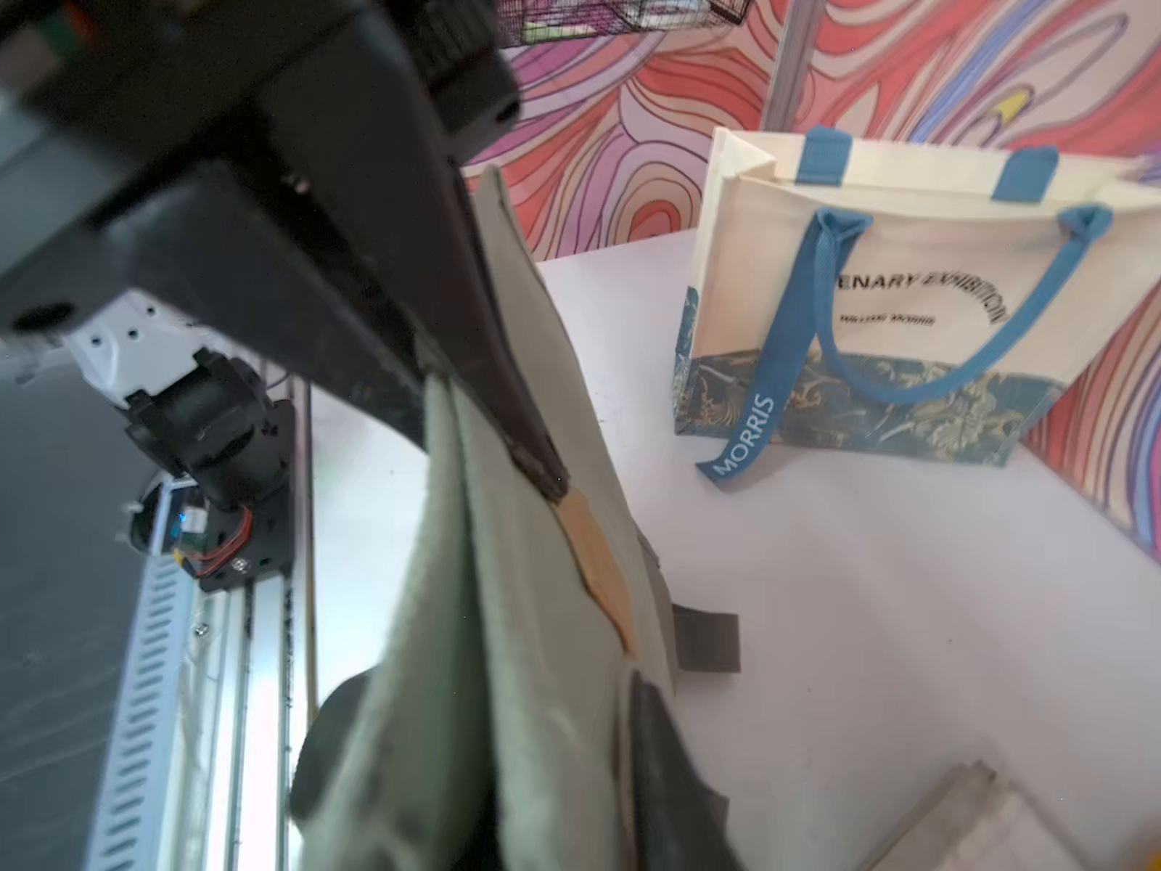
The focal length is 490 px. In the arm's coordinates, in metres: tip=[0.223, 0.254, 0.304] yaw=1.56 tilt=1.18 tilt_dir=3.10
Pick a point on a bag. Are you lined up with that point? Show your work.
Bag: at (914, 285)
Spot straight below the gripper: (607, 713)
Error right in the picture ≈ 0.261 m
Error up in the picture ≈ 0.328 m
Picture right, in the arm's axes = (cos(yaw), sin(yaw)) = (cos(1.56), sin(1.56)) = (0.011, 1.000)
Picture up, in the arm's axes = (-sin(yaw), cos(yaw)) = (-1.000, 0.011)
Move = error right * picture right + error up * picture up = 0.261 * (0.011, 1.000) + 0.328 * (-1.000, 0.011) = (-0.325, 0.265) m
Goal = tip + move = (0.223, 0.254) + (-0.325, 0.265) = (-0.102, 0.519) m
Distance to move = sqrt((-0.325)^2 + 0.265^2) = 0.419 m
Lined up (within 0.02 m)? 0.419 >= 0.02, so no
